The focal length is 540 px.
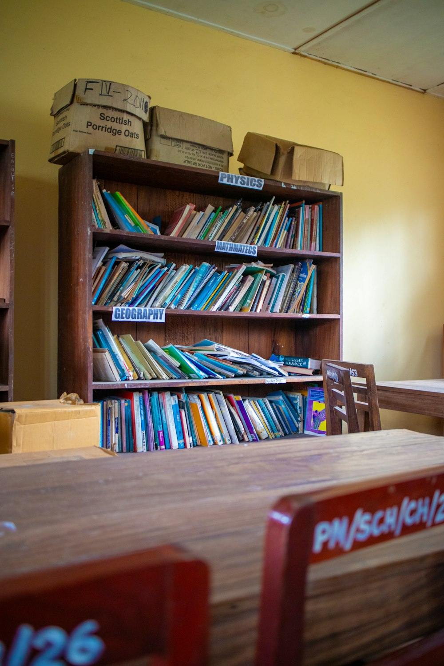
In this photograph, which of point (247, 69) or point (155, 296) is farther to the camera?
point (247, 69)

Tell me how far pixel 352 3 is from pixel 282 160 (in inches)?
39.6

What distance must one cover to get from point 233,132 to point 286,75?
0.61 m

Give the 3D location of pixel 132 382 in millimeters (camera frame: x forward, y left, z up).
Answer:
(2398, 393, -219)

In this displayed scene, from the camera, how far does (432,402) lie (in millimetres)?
2229

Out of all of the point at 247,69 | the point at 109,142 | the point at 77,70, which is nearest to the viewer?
the point at 109,142

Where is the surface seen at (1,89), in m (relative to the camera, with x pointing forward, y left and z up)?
(2.54, 1.03, 1.14)

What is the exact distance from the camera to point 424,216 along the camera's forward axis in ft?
13.5

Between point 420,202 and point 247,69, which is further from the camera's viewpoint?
point 420,202

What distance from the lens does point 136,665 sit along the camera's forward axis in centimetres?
29

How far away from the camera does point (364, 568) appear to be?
471 mm

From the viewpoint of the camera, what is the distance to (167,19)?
2994 millimetres

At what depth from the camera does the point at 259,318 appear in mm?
3104

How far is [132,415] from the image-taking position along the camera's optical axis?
2486 millimetres

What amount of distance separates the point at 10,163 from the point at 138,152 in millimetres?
541

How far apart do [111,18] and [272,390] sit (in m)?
2.18

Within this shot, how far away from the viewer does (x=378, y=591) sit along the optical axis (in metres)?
0.48

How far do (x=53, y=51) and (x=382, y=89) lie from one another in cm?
231

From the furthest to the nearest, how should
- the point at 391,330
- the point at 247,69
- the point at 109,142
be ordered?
the point at 391,330, the point at 247,69, the point at 109,142

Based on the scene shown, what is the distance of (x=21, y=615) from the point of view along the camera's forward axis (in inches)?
9.7

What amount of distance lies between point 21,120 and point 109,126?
578 millimetres

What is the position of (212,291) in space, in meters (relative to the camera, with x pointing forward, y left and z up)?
(2.72, 0.05, 0.21)

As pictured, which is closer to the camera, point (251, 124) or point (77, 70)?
point (77, 70)
